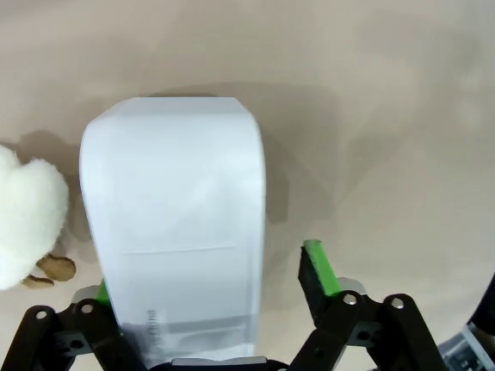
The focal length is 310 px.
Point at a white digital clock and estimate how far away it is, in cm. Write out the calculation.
Pixel: (173, 216)
Edge pixels: (92, 235), (264, 223)
Apparent size = √((264 − 92)² + (235 − 223)²) = 172 px
Real size ≈ 4.7 cm
Depth = focal length × real size ÷ apparent size = 310 × 4.7 ÷ 172 = 8.5 cm
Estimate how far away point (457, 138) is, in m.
0.150
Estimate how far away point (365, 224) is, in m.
0.166
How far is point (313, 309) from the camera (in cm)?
11.1
